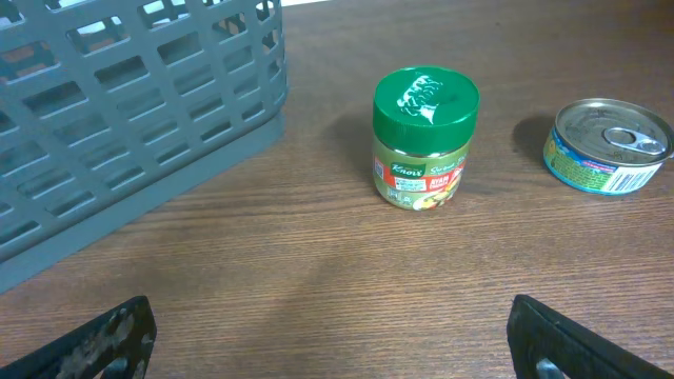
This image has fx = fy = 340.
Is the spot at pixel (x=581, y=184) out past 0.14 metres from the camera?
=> Yes.
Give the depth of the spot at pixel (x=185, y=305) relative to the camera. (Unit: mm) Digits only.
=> 232
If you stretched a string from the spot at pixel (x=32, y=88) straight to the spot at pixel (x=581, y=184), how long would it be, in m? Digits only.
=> 0.357
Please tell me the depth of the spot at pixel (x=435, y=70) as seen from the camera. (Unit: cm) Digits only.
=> 23.4
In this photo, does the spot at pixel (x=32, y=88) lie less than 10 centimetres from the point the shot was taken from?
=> No.
